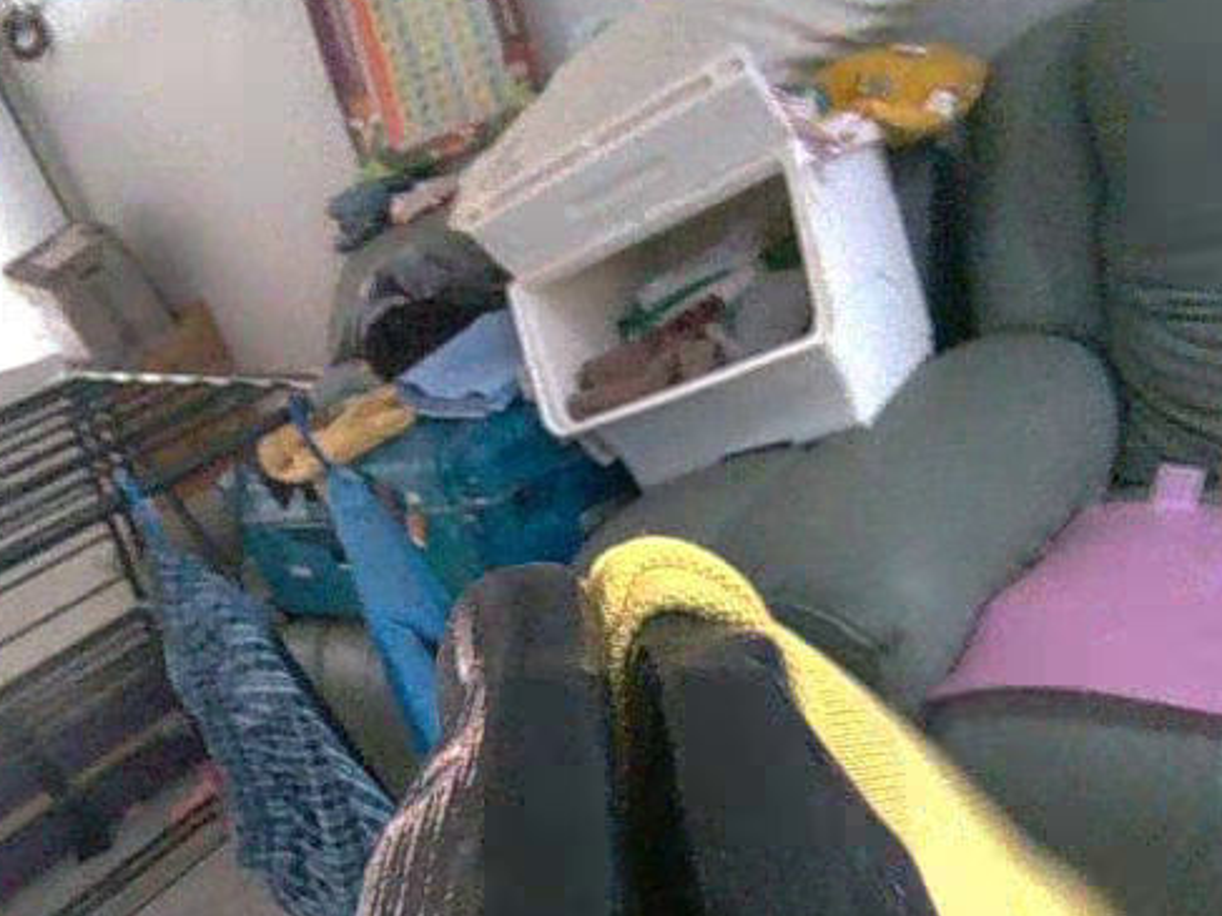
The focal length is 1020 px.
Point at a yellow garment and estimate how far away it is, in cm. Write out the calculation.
Position in the image: (912, 89)
Edge pixels: (826, 95), (979, 95)
Size in pixels = 979 - 826 = 153 px
True size ~ 17.1 cm
Depth = focal length * true size / size in pixels = 1020 * 17.1 / 153 = 114.0 cm
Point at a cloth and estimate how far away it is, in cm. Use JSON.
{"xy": [309, 814], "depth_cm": 80.3}
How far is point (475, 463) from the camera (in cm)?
112.6
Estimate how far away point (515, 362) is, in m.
1.220
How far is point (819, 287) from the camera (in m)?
0.961
